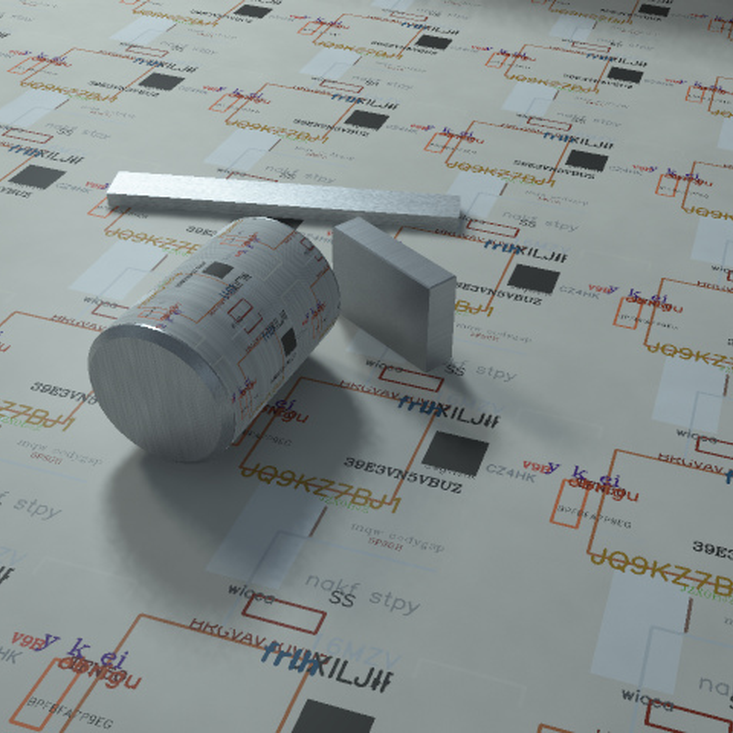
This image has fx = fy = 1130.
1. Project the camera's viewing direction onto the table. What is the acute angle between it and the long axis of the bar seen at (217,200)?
84 deg
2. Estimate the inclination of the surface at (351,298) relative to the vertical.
0 deg
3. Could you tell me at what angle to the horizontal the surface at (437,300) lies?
90 deg
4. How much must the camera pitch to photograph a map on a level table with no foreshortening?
53 deg
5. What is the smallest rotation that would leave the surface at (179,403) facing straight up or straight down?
90 deg
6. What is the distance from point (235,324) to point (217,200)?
22 cm
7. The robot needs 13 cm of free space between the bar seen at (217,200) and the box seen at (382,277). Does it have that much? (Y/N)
N
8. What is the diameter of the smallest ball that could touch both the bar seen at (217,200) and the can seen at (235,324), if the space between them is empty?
12 cm
